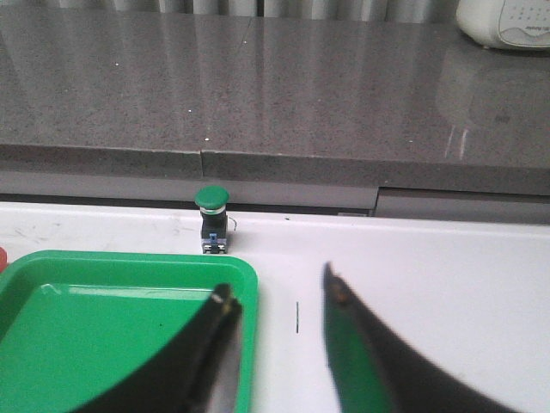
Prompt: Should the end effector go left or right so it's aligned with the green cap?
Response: I'd say left.

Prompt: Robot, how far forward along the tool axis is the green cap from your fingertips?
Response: 13.7 in.

